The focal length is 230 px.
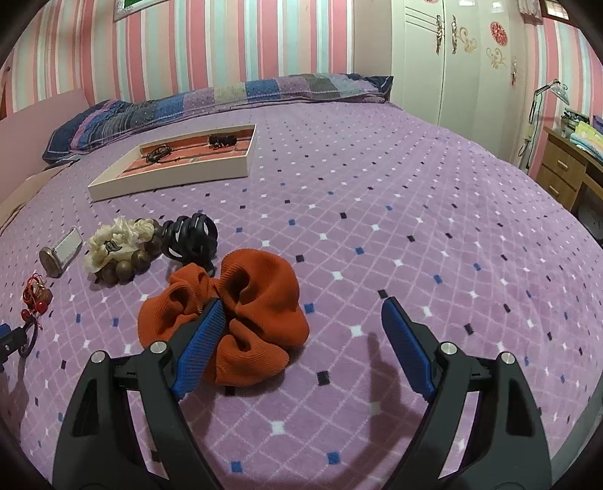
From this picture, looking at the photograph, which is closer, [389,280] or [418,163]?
[389,280]

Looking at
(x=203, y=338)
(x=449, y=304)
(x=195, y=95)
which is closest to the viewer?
(x=203, y=338)

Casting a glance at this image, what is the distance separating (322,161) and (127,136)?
114.8 centimetres

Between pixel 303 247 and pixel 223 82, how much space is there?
1.75m

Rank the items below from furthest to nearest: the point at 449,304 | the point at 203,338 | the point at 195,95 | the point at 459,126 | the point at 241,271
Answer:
the point at 459,126 > the point at 195,95 > the point at 449,304 > the point at 241,271 > the point at 203,338

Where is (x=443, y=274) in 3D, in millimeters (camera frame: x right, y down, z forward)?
(118, 28, 164)

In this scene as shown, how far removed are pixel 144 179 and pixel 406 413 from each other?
429 mm

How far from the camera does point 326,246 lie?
0.20 m

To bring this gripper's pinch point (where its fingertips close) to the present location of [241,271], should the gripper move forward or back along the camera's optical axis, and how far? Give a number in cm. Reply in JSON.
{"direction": "back", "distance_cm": 2.3}

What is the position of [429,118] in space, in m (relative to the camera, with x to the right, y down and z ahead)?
(0.829, -0.780, 1.187)

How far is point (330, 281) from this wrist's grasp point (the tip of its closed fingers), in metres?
0.04

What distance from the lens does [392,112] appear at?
0.88 meters

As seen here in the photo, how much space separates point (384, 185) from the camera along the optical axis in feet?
0.95

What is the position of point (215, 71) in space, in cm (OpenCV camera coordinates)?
(-62.7, -124.2, 130.0)

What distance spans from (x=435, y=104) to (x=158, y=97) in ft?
6.53

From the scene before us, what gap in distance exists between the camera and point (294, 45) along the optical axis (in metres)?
1.27

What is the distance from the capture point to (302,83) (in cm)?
103.1

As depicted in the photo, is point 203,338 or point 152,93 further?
point 152,93

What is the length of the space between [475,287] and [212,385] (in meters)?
0.20

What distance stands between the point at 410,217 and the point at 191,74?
1.84m

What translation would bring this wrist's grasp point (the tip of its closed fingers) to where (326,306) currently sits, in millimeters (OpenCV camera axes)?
(17, 8, 22)

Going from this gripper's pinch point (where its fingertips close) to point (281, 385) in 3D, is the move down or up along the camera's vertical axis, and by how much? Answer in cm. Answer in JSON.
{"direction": "down", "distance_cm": 4.3}

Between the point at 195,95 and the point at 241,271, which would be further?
the point at 195,95

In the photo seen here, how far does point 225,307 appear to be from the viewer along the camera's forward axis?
0.11 metres

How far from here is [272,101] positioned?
39.28 inches

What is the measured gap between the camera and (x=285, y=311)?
0.11 m

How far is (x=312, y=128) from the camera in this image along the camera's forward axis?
0.56 meters
